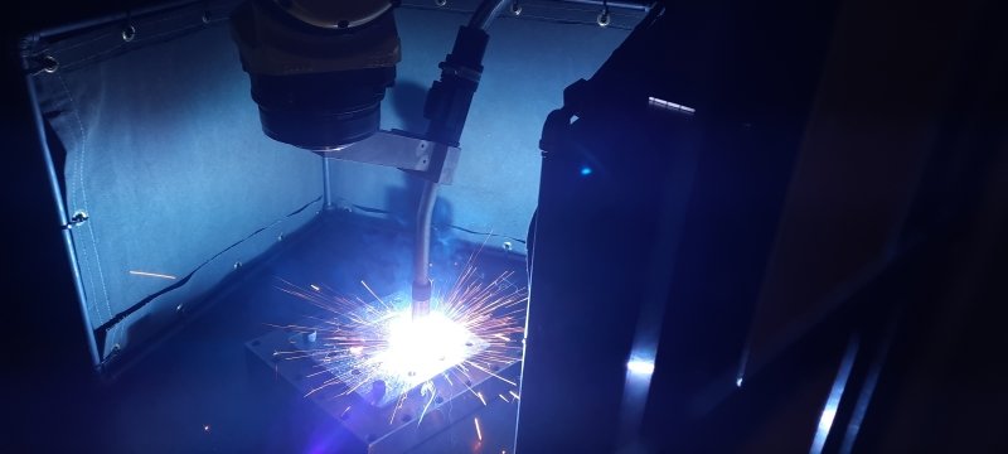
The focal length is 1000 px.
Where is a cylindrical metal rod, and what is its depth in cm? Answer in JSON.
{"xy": [423, 251], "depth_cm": 153.3}
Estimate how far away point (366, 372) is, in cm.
156.8
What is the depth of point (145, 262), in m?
1.604
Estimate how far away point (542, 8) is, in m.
1.692
